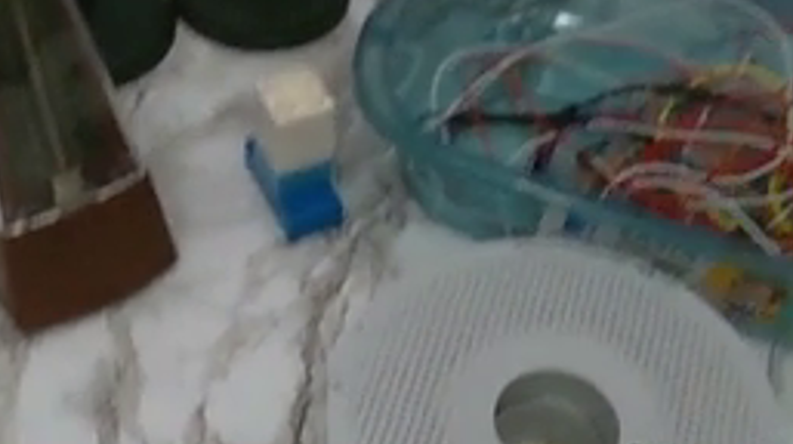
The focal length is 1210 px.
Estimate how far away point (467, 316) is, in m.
0.552
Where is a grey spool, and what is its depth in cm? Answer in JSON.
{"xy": [492, 386], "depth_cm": 53.1}
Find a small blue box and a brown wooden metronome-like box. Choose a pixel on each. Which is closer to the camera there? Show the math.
Small blue box: pixel (307, 208), depth ≈ 64.9 cm
Brown wooden metronome-like box: pixel (53, 195), depth ≈ 57.4 cm
Depths: 57.4 < 64.9
Answer: brown wooden metronome-like box
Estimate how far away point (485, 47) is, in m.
0.750
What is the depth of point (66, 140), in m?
0.562
